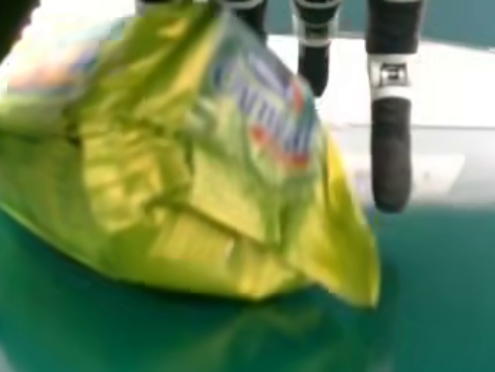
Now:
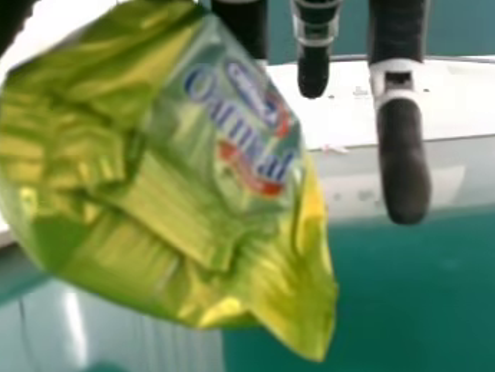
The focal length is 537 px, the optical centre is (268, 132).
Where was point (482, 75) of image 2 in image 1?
[488, 67]
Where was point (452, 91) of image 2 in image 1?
[456, 79]
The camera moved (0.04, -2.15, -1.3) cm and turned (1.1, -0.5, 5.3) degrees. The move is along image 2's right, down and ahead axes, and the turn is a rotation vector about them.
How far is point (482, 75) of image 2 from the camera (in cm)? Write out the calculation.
Same point in image 1: (488, 67)
Lens distortion: too large to triangulate
Depth ≈ 63.7 cm
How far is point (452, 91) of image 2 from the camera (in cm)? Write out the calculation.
Same point in image 1: (456, 79)
Lens distortion: too large to triangulate
Depth ≈ 61.5 cm
